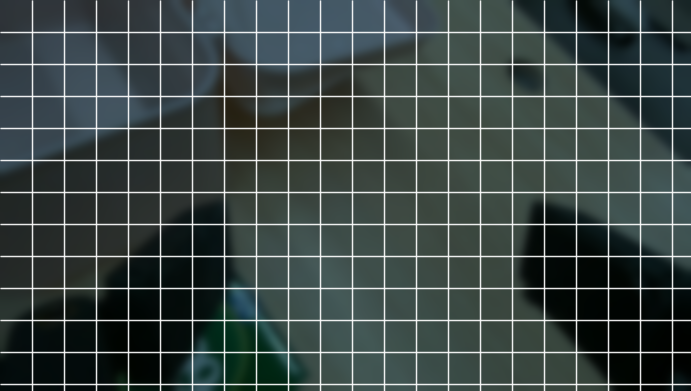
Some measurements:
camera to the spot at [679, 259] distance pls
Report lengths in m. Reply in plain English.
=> Depth: 0.341 metres.
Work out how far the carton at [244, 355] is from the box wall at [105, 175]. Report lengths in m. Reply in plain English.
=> Just about 0.106 metres.
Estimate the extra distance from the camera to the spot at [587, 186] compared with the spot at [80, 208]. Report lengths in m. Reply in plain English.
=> Around 0.181 metres, I think.
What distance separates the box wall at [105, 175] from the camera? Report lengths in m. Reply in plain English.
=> I'd estimate 0.165 metres.
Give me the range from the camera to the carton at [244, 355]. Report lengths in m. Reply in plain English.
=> It's 0.160 metres away.
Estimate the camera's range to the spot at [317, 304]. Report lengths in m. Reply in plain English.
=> Roughly 0.254 metres.
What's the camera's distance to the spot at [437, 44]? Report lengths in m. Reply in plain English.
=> About 0.400 metres from the camera.
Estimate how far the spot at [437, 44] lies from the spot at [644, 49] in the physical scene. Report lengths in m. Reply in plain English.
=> About 1.830 metres, straight-line.
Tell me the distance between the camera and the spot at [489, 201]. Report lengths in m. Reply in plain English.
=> About 0.323 metres.
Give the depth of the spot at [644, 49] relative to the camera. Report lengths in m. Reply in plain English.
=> It's roughly 1.618 metres from the lens.
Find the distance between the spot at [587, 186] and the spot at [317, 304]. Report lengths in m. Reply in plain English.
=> My estimate is 0.298 metres.
